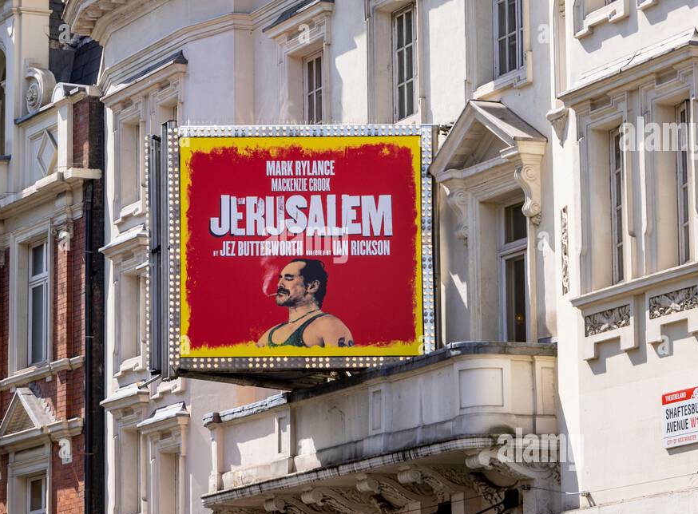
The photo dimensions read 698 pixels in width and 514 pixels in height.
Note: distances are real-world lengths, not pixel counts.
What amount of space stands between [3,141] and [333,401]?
16.7 metres

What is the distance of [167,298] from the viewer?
90.9 ft

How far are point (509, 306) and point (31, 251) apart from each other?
1647 centimetres

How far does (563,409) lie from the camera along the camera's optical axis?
24043 mm

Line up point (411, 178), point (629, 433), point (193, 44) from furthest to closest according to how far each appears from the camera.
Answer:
point (193, 44)
point (411, 178)
point (629, 433)

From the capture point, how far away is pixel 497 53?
2672 centimetres

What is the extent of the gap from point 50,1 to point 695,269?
75.8 ft

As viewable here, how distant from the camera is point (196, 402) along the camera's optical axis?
108ft

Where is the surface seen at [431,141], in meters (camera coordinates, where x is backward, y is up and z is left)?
(-27.00, 1.55, -1.11)

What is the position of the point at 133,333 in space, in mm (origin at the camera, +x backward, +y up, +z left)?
(-35817, -1367, 3858)

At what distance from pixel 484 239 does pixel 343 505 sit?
14.9 ft

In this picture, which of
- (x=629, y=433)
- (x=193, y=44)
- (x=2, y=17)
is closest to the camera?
(x=629, y=433)

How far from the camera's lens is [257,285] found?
27430mm

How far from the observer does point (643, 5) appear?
74.1ft

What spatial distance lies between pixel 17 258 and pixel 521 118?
17.1m

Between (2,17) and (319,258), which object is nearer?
(319,258)

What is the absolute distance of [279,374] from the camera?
91.6ft

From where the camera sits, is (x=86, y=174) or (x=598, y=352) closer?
(x=598, y=352)

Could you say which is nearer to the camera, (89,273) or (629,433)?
(629,433)

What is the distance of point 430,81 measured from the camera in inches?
1099

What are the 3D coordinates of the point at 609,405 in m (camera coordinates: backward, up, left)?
(-22.83, -1.69, -2.97)

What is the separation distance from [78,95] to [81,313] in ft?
13.7

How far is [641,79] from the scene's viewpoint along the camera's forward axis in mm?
22476
